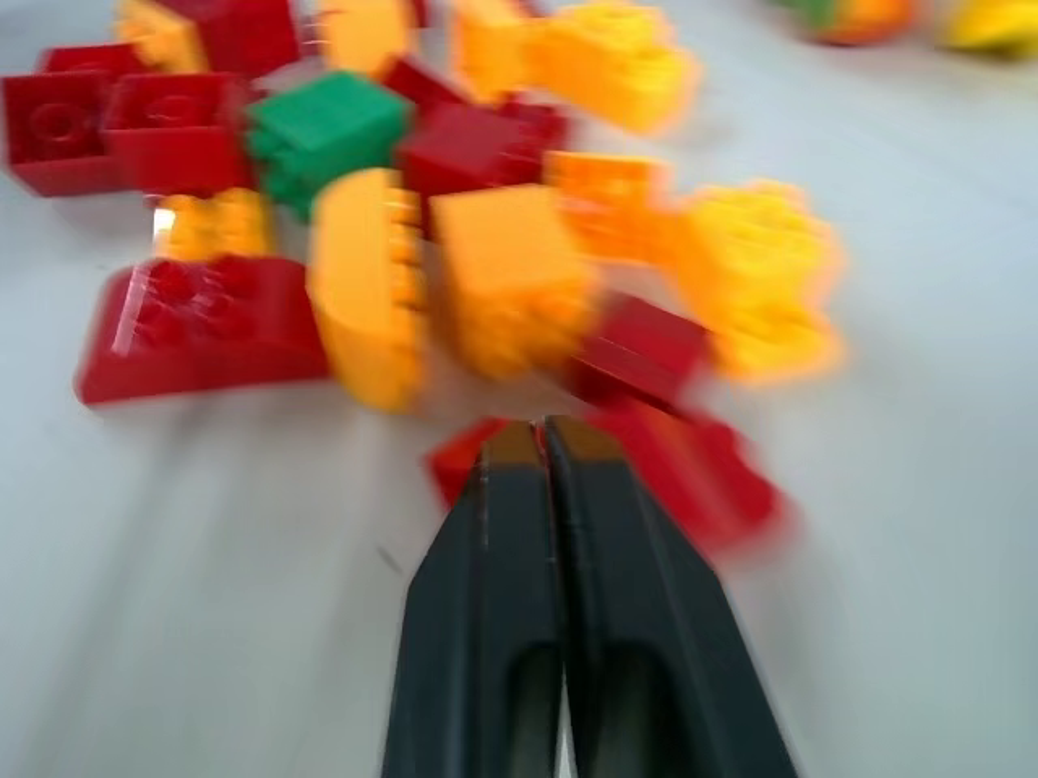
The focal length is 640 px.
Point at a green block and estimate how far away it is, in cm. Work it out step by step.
Position in the image: (321, 130)
Endpoints: (264, 166), (402, 99)
Apparent size = √((402 - 264)² + (166 - 99)²) = 153 px
True size ≈ 4.6 cm
Distance from the camera = focal length × true size / apparent size = 640 × 4.6 / 153 = 19.2 cm
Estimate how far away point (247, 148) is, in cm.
18.9
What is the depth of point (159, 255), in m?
0.191
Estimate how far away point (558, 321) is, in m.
0.152
